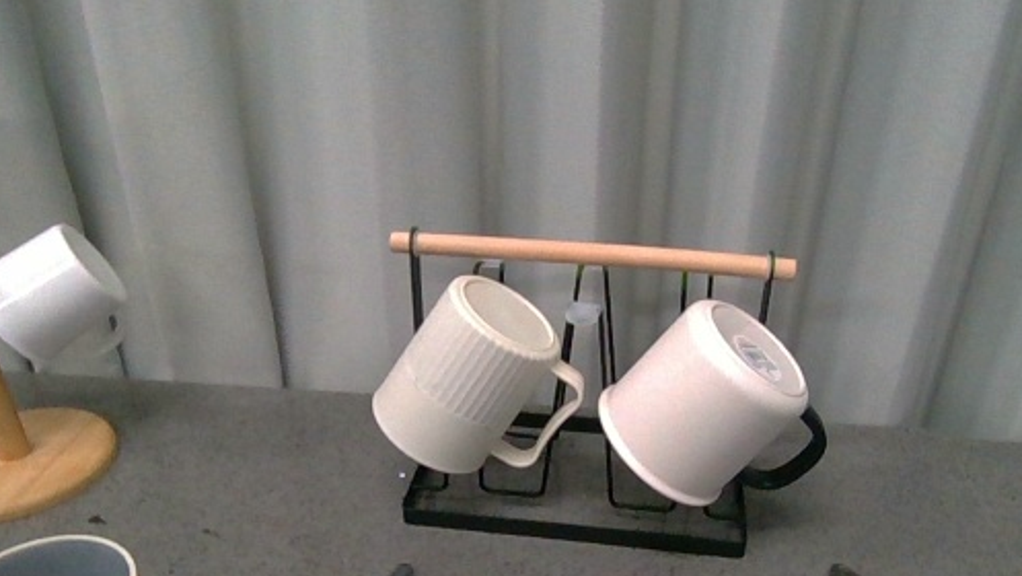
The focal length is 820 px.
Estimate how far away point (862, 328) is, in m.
0.65
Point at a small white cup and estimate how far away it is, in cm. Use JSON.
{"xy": [50, 293], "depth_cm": 51.4}
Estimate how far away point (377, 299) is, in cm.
65.7
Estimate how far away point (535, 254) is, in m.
0.50
